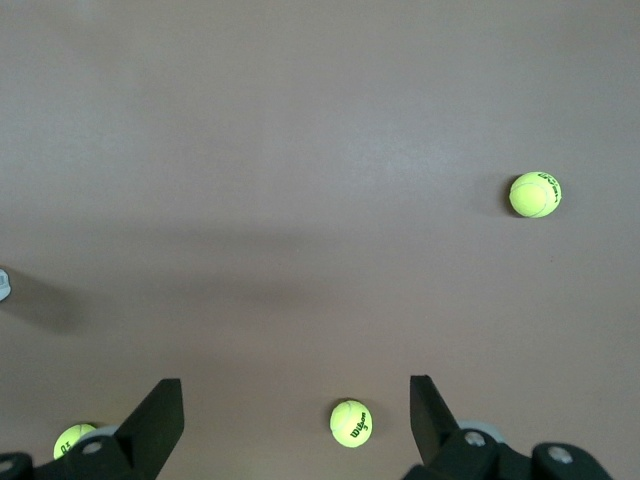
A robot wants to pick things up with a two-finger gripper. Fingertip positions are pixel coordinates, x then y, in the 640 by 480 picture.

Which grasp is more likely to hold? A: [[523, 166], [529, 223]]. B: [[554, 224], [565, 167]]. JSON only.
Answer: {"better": "A", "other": "slips"}

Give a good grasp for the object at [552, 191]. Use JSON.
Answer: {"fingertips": [[527, 222], [535, 165]]}

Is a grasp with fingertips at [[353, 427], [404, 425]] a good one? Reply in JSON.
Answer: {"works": false, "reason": "finger_hits_object"}

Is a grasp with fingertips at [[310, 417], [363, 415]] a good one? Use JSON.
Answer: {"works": false, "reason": "finger_hits_object"}

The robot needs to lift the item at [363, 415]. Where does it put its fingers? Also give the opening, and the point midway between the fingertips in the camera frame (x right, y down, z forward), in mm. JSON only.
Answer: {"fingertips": [[324, 422], [377, 419]], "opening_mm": 86, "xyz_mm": [47, 293, 629]}

